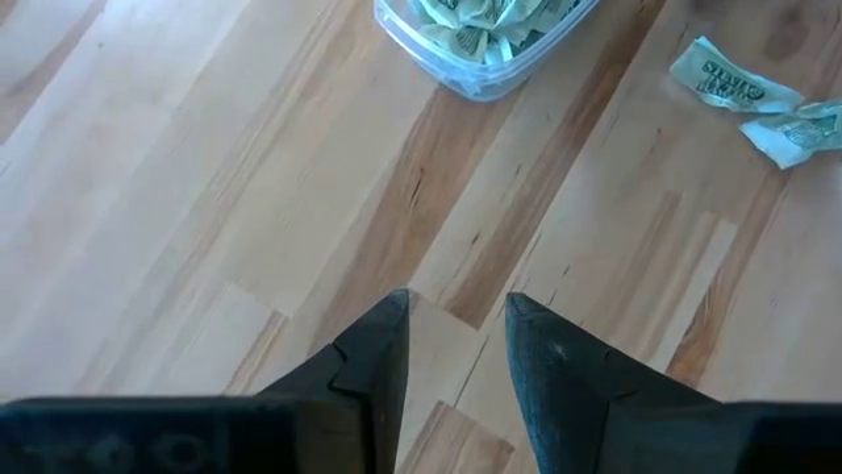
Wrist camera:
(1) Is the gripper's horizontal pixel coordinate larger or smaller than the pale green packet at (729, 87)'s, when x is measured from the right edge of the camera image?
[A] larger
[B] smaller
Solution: A
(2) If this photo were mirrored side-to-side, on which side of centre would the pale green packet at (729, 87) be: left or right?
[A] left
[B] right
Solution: A
